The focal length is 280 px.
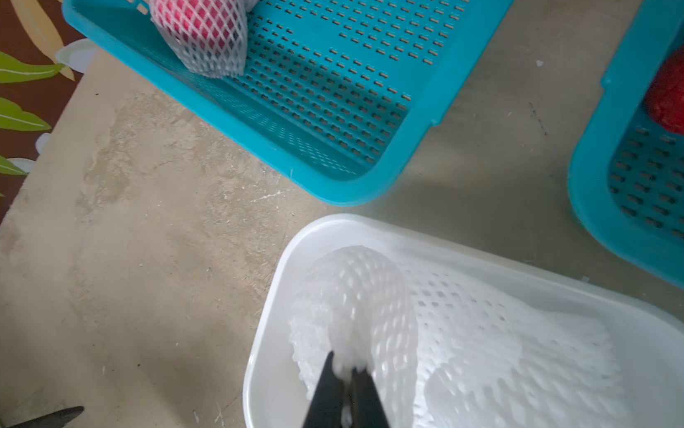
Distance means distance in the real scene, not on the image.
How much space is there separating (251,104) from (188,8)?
0.092 meters

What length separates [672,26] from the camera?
4.57 inches

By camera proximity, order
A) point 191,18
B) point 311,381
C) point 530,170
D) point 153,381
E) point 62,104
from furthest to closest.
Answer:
point 62,104 → point 153,381 → point 191,18 → point 530,170 → point 311,381

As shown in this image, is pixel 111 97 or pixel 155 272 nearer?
pixel 155 272

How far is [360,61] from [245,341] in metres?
0.274

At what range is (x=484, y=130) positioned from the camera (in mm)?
231

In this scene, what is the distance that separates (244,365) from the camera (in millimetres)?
264

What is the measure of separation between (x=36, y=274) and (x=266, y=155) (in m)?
0.420

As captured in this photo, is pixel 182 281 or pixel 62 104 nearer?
pixel 182 281

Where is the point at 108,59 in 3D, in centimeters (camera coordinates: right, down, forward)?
(-32.6, -20.1, 38.8)

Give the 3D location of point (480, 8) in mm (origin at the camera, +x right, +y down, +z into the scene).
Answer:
(71, -98, 141)

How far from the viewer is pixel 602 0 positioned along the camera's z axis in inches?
8.54

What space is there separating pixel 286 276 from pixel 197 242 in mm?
156

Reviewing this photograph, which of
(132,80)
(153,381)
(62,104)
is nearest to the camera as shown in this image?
(153,381)

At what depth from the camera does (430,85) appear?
0.144 metres

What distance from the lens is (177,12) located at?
0.257 meters

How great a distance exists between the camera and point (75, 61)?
43.5cm

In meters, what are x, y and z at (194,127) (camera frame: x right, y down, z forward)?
(-0.172, -0.094, 0.325)

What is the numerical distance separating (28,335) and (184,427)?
257 mm

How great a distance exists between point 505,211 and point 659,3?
0.429 feet

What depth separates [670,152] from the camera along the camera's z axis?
191mm

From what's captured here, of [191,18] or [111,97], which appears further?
[111,97]

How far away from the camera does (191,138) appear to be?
324 mm
